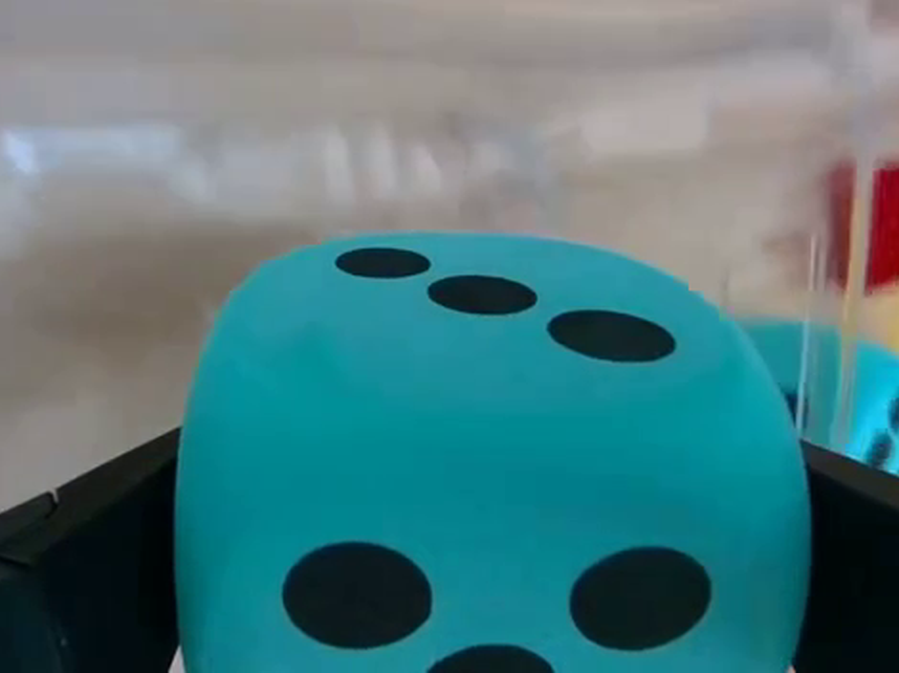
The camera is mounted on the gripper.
How far does the camera sit from the die located at <492, 490>?
A: 100 mm
B: 64 mm
B
